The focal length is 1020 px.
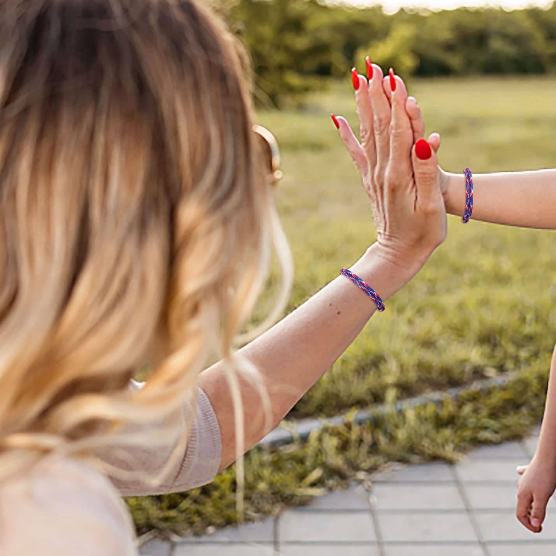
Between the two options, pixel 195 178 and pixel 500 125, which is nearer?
pixel 195 178

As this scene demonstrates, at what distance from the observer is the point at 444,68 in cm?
3317

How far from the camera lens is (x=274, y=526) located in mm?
3120

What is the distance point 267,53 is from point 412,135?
18802 mm

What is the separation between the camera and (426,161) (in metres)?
1.44

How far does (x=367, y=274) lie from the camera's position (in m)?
1.64

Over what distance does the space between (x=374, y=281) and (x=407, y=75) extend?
87.0 ft

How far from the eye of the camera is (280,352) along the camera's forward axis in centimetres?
164

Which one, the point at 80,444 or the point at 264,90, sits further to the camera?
the point at 264,90

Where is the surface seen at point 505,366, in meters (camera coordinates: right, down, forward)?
(0.98, 0.38, 4.33)

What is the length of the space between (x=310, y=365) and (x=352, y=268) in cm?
17

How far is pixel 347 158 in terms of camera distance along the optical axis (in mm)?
11891

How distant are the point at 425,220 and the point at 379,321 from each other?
3.27 metres

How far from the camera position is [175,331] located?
102 centimetres

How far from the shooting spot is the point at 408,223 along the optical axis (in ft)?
5.08

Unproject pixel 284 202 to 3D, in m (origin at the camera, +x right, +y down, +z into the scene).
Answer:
(0.05, -0.65, 8.80)

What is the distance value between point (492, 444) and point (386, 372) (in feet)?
1.90

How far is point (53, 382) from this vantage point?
0.95 meters

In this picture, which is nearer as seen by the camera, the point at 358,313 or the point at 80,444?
the point at 80,444

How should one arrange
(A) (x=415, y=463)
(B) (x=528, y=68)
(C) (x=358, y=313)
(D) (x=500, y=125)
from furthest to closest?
(B) (x=528, y=68)
(D) (x=500, y=125)
(A) (x=415, y=463)
(C) (x=358, y=313)

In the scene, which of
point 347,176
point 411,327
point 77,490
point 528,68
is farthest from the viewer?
point 528,68

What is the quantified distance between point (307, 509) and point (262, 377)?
197cm

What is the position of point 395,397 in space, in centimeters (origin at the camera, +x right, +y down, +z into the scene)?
(45, 46, 394)
